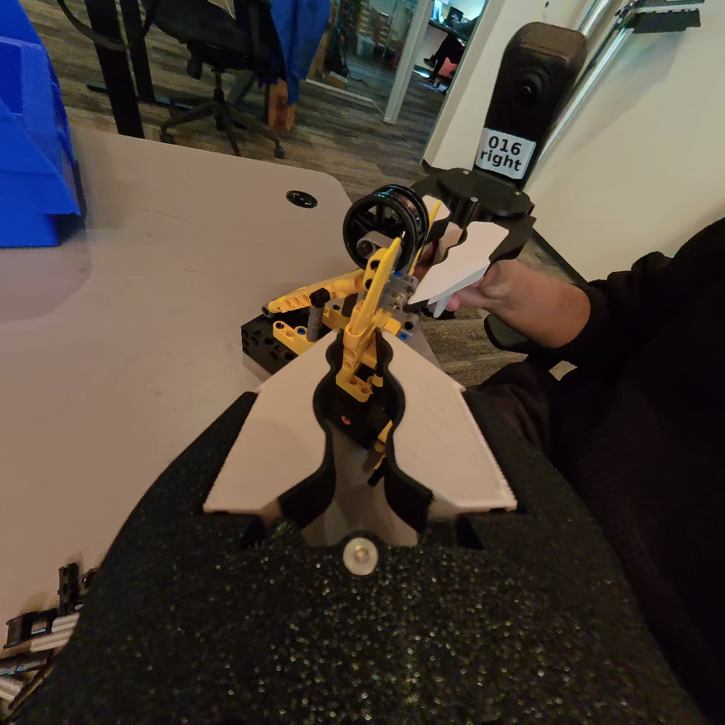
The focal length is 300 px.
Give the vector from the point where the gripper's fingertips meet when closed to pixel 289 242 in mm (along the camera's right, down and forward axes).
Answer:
(-69, -99, 134)

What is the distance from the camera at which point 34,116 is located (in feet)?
0.642

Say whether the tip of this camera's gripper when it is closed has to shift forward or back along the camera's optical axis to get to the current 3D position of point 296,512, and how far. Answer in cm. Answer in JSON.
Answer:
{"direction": "back", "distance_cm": 8.5}

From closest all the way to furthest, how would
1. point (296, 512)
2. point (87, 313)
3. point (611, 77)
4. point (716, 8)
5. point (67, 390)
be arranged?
point (296, 512) < point (67, 390) < point (87, 313) < point (716, 8) < point (611, 77)

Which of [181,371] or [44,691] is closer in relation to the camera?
[44,691]

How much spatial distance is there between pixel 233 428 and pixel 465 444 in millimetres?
61

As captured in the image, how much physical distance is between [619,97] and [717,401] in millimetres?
2767

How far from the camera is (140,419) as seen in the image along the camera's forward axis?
15.9 centimetres

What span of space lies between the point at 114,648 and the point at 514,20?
3195 millimetres

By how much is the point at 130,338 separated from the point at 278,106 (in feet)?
8.884

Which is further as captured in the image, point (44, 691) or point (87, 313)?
point (87, 313)

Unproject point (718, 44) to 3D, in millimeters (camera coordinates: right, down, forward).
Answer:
(1803, -1613, 1542)

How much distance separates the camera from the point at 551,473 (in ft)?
0.232

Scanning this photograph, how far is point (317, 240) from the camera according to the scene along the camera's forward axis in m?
0.304

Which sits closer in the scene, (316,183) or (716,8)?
(316,183)

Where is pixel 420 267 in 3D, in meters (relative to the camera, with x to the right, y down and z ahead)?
(0.049, -0.080, 0.256)

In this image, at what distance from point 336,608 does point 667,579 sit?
1.092ft

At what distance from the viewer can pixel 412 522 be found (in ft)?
0.246

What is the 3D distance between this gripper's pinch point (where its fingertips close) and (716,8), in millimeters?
2869

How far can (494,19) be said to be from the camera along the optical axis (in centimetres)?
199.7

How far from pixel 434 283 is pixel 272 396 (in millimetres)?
122

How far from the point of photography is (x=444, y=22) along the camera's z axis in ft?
12.694

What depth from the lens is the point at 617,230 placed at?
200.2 cm

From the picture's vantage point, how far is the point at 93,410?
154 millimetres

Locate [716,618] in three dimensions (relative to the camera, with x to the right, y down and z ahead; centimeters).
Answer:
(25.1, 18.2, 21.6)

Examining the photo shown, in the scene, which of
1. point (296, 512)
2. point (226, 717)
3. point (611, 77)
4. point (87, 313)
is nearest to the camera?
point (226, 717)

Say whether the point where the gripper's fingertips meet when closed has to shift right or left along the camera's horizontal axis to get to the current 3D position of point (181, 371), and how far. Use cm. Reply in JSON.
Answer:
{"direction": "left", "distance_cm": 10.8}
